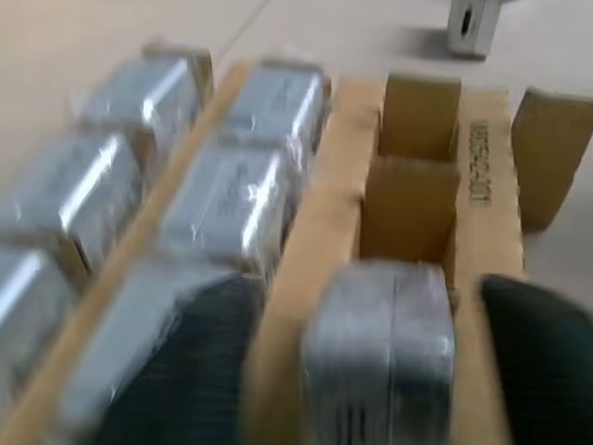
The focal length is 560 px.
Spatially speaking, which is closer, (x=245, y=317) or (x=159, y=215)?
(x=245, y=317)

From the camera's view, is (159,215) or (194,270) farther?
(159,215)

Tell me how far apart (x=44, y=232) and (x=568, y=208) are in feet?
0.59

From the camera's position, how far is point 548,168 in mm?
193

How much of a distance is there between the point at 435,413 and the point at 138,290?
0.06 m

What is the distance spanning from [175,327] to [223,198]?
0.04m

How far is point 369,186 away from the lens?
0.16 meters

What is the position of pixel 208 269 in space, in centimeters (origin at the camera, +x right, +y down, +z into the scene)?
(-1.9, 1.0, 12.0)

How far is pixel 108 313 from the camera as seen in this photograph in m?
0.11

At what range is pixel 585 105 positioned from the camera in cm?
17.7

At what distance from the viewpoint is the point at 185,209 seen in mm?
133

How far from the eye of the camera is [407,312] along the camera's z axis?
94 millimetres

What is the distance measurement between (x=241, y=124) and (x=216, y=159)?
0.02 meters

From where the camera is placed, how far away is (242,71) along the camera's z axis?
196 mm

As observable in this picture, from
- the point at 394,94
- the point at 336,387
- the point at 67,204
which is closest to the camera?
the point at 336,387

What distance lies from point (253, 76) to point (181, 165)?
0.142 feet

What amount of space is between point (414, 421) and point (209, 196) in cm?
7.4

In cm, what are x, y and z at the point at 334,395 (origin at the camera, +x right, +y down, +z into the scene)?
(0.6, 2.7, 8.7)

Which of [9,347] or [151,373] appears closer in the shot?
[151,373]

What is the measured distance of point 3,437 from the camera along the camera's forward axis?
0.340 ft

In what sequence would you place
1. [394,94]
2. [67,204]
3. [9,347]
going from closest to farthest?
[9,347]
[67,204]
[394,94]

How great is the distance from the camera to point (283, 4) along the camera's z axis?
0.35 m

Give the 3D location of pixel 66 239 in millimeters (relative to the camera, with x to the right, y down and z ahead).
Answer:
(-53, 4, 131)
